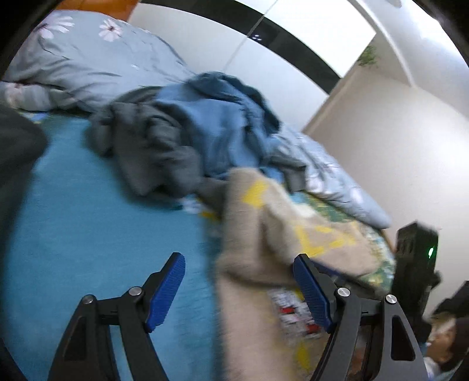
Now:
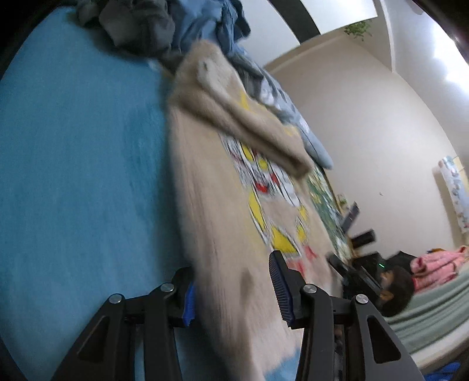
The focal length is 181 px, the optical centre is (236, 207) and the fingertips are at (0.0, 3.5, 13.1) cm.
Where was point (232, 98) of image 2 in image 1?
[287, 248]
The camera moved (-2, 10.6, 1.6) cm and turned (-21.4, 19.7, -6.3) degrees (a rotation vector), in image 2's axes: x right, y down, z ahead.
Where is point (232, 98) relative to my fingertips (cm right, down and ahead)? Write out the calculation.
Same point in image 1: (287, 248)
Lens distortion: too large to triangulate
Depth ~ 18.9 cm
Right of the camera ~ -0.6 cm
Down from the camera ~ -13.1 cm
Offset = (right, down, depth) - fingertips = (-0.6, -13.1, 18.9) - (0.0, 3.5, 13.1) = (-0.6, -16.6, 5.8) cm
Is that point where the fingertips would close? no
